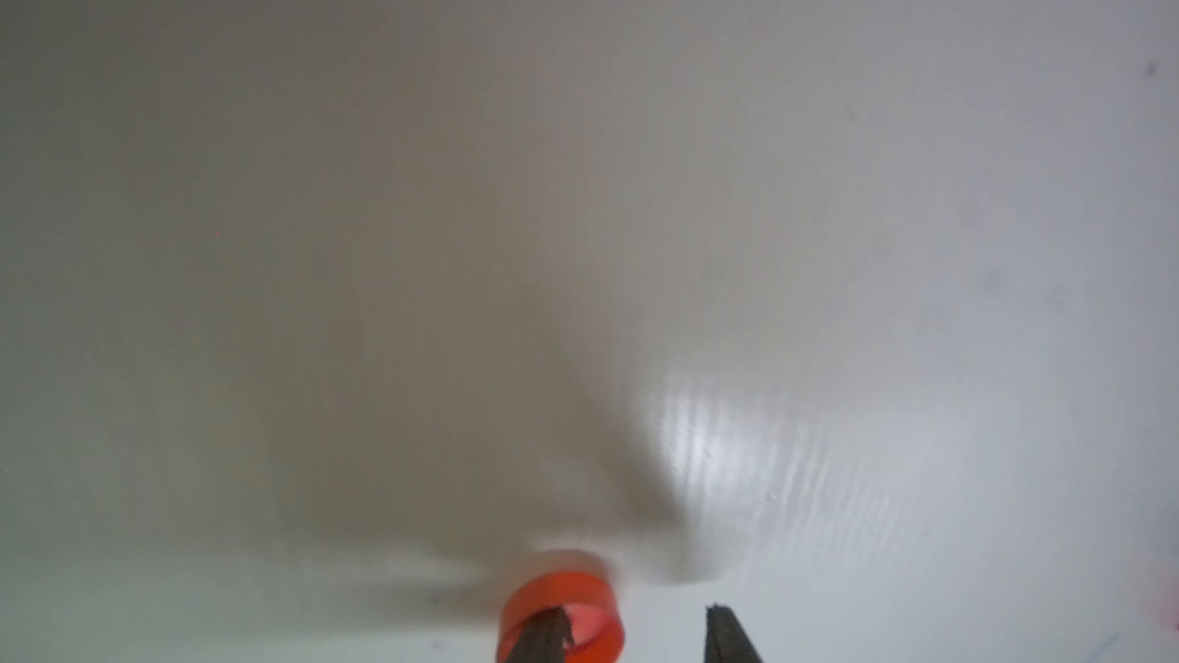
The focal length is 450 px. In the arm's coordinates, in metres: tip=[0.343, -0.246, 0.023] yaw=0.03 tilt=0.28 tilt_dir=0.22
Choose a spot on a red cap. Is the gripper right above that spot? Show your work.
Red cap: pixel (594, 660)
Going straight down, the gripper lands at: (630, 613)
Error right in the image ≈ -0.008 m
Error up in the image ≈ -0.010 m
Image right, in the arm's axes = (cos(yaw), sin(yaw)) = (cos(0.03), sin(0.03)) = (1.000, 0.030)
Image up, in the arm's axes = (-sin(yaw), cos(yaw)) = (-0.030, 1.000)
Move = error right * image right + error up * image up = -0.008 * (1.000, 0.030) + (-0.010) * (-0.030, 1.000) = (-0.008, -0.010) m
Goal = tip + move = (0.343, -0.246) + (-0.008, -0.010) = (0.335, -0.256) m
Length of the move = sqrt((-0.008)^2 + (-0.010)^2) = 0.013 m
Lined up (within 0.02 m)? 0.013 < 0.02, so yes
